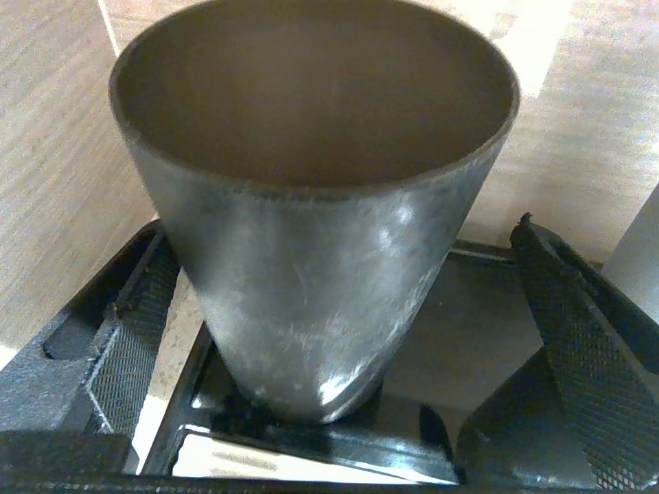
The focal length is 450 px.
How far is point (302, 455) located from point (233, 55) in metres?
0.12

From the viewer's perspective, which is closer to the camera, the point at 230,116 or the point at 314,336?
the point at 314,336

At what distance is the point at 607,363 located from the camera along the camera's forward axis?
0.08m

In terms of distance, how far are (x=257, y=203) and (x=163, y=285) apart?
4.9cm

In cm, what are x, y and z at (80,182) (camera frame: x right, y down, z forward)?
(-9.9, -2.6, 17.3)

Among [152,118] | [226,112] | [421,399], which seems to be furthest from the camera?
[421,399]

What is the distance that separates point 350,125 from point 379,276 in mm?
63

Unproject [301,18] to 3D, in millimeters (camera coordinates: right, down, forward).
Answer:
(-7, -55, 108)

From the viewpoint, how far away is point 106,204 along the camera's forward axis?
0.627 feet

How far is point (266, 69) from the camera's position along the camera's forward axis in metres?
0.11

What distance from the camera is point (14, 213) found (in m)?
0.14

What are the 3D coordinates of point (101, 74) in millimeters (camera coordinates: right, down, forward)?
(-92, -69, 175)

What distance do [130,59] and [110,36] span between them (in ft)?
0.39

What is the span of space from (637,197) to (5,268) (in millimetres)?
253

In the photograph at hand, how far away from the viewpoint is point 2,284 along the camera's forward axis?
0.463 ft

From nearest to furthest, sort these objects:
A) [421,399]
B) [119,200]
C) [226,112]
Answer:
[226,112], [421,399], [119,200]

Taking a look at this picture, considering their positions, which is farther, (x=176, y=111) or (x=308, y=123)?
(x=308, y=123)

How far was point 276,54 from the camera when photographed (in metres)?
0.11

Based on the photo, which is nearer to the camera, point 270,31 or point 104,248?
point 270,31

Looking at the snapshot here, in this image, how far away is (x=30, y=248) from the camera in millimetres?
151

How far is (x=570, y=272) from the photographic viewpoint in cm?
9.6

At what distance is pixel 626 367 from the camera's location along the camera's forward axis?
0.07m

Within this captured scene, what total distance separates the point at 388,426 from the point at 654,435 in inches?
3.72
